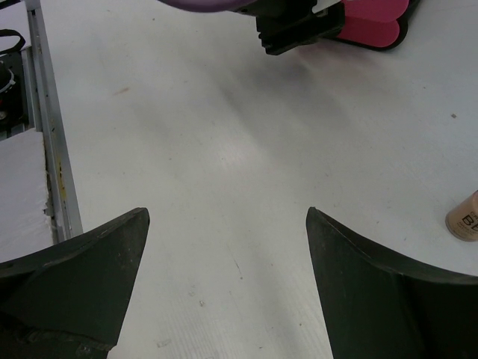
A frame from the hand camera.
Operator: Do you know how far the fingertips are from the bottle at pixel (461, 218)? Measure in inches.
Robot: 10.0 inches
